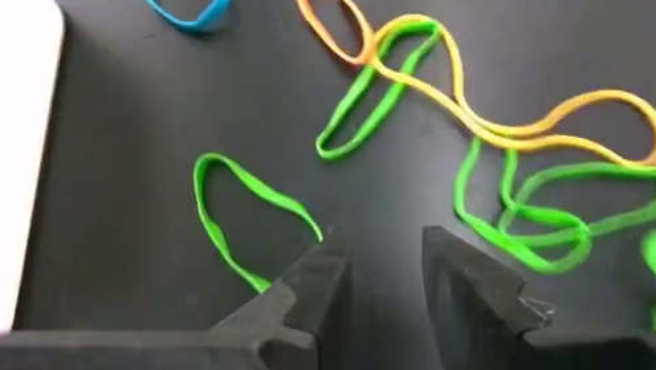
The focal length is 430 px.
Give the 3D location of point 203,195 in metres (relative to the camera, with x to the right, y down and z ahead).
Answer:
(-0.054, 0.004, 0.189)

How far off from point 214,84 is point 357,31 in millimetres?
72

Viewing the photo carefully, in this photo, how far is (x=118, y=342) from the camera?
37 millimetres

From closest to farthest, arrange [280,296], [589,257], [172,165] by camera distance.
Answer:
[280,296] → [589,257] → [172,165]

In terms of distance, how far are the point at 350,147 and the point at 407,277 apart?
5.9 cm

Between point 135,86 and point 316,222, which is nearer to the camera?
point 316,222

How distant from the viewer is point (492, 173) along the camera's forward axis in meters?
0.180

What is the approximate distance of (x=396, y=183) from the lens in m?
0.183

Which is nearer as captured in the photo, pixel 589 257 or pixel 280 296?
pixel 280 296

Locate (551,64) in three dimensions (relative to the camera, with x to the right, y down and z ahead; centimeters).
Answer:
(10.3, -5.5, 18.9)

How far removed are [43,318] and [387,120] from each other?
0.167 m

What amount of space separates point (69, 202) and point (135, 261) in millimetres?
42

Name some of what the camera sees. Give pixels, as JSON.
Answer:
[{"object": "green rubber band", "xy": [251, 220]}]

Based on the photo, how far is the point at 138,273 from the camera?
18.4 cm

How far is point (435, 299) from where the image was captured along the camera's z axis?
0.094 meters

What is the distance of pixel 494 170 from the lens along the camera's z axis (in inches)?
7.09

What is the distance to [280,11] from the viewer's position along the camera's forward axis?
0.207 m

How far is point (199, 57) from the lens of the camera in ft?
0.672
